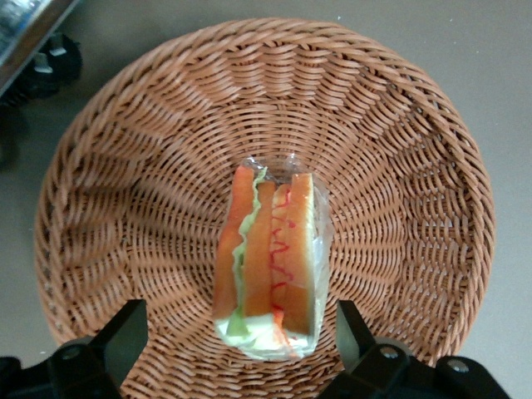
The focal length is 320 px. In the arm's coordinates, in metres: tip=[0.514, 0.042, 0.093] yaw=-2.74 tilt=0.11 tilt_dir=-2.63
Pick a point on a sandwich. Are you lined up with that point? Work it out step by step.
Sandwich: at (269, 265)
Where the gripper would land: (244, 307)
Offset right in the picture ≈ 0.011 m
Offset up in the picture ≈ 0.027 m
Picture right, in the arm's axes = (cos(yaw), sin(yaw)) = (cos(-2.74), sin(-2.74)) = (-0.920, -0.391)
Picture up, in the arm's axes = (-sin(yaw), cos(yaw)) = (0.391, -0.920)
Move = offset right * picture right + offset up * picture up = 0.011 * (-0.920, -0.391) + 0.027 * (0.391, -0.920) = (0.000, -0.029) m
Target = tip + move = (0.514, 0.042) + (0.000, -0.029) = (0.514, 0.013) m
Distance to move = sqrt(0.000^2 + (-0.029)^2) = 0.029 m
Lined up (within 0.02 m)? 0.029 >= 0.02, so no
